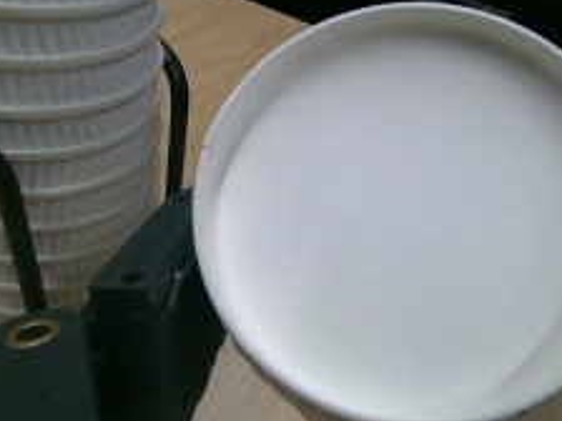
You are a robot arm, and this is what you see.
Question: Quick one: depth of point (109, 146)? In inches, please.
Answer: 7.0 inches

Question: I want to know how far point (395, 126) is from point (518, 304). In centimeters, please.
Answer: 3.0 centimeters

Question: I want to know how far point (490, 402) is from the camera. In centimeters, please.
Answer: 6.5 centimeters

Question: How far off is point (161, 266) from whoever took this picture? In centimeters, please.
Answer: 7.5 centimeters

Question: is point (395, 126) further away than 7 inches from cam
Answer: no

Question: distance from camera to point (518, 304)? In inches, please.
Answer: 2.7 inches

